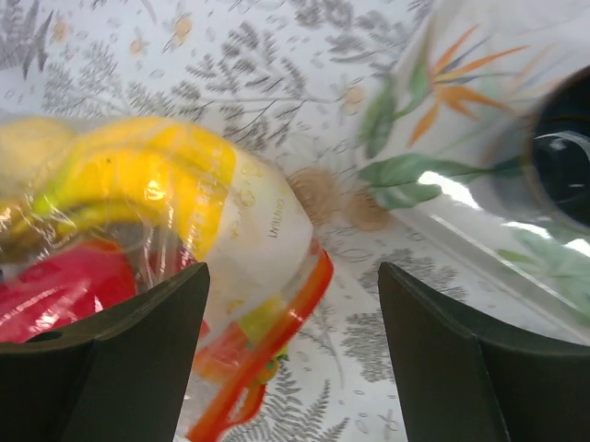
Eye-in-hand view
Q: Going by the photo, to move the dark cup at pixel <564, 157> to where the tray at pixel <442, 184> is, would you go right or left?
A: left
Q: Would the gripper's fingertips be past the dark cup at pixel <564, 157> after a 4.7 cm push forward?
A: no
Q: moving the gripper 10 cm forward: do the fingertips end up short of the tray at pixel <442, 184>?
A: no
